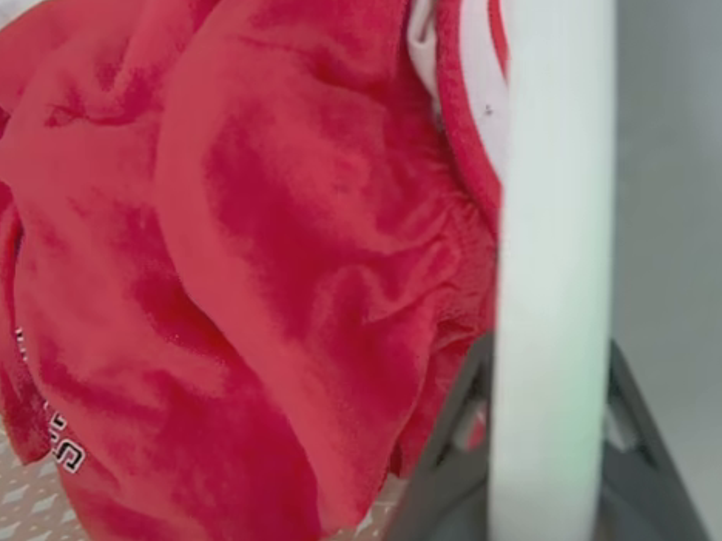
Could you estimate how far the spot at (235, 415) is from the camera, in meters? 0.220 m
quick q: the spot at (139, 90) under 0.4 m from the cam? yes
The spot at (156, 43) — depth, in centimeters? 20.3 cm
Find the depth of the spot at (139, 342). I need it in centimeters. 21.9 cm
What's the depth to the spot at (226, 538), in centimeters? 22.3 cm
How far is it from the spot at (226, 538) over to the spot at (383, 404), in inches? 2.9 in
